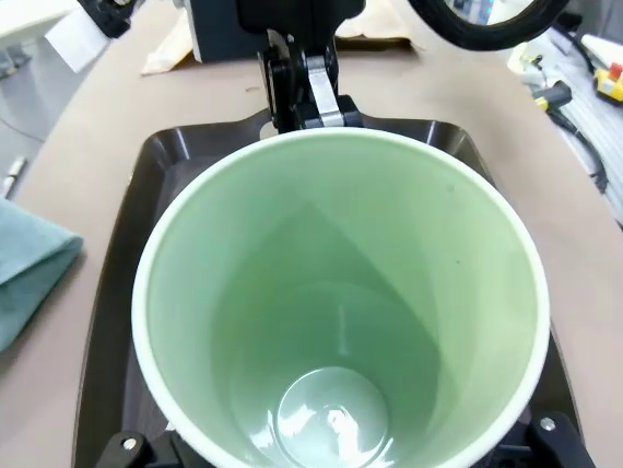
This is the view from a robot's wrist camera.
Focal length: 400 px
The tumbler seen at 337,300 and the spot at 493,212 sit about 0.08 m from each other.
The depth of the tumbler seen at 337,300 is 0.16 m.
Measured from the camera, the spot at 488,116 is 0.41 m away.
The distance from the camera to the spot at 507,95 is 0.44 m.
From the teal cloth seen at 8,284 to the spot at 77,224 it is 0.08 m.
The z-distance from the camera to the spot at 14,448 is 0.18 m.
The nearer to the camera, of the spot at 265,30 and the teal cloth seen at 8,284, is the spot at 265,30.
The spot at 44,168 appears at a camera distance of 0.34 m.
